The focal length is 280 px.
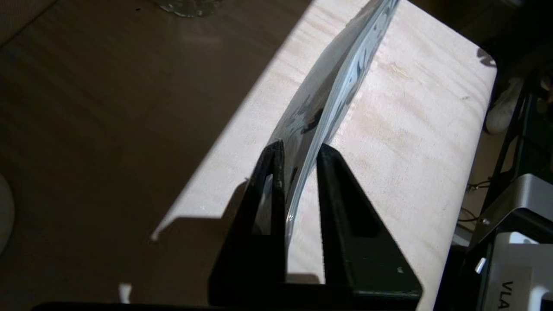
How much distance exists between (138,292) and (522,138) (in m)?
0.495

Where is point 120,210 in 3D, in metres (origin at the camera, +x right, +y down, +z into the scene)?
(-0.094, 0.031, 0.169)

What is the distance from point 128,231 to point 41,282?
48 millimetres

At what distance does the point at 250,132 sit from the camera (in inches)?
7.96

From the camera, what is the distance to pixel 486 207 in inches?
15.61

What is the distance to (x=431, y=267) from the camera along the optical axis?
0.675 ft

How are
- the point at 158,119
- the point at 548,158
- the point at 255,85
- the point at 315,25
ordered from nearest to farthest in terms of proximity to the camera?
the point at 158,119
the point at 255,85
the point at 315,25
the point at 548,158

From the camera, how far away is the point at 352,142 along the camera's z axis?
0.716 ft

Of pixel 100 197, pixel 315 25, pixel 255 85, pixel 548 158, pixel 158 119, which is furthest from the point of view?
pixel 548 158

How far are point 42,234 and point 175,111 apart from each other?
10.4cm

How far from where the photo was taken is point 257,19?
231 millimetres

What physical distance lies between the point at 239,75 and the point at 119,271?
15.1 centimetres

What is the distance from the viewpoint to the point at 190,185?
0.599 feet

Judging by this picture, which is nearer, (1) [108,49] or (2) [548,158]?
(1) [108,49]

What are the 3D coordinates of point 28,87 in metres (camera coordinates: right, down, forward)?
(-0.157, -0.046, 0.177)

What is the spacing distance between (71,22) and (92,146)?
3.71 inches

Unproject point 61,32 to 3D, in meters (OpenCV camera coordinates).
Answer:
(-0.147, -0.088, 0.192)

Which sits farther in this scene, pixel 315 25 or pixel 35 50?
pixel 315 25

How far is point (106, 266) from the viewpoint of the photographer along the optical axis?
0.523 ft

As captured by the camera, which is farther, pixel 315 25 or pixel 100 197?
pixel 315 25

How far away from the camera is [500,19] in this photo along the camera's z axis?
3.664 feet

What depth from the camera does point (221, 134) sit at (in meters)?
0.197

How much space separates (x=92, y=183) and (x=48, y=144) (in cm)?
3.7
